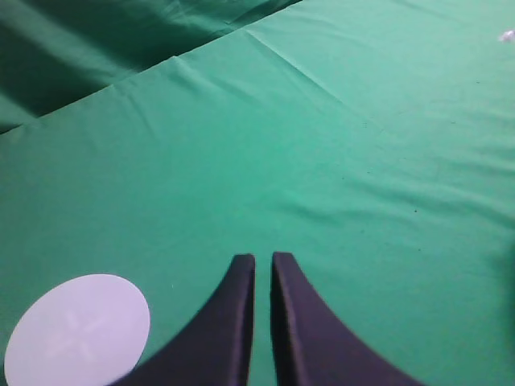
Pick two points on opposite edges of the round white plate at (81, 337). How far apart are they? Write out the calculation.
Real span ≈ 12.1 cm
Opposite edges: (14, 330), (149, 330)
Apparent span = 149 - 14 = 135 px
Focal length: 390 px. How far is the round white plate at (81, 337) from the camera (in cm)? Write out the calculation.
Distance = focal length · real span / apparent span = 390 · 12.1 / 135 = 35.0 cm
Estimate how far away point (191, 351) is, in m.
0.07
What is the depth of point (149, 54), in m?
0.68
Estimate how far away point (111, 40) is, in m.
0.64
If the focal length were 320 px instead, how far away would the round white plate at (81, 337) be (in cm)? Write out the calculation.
Distance = focal length · real span / apparent span = 320 · 12.1 / 135 = 28.7 cm
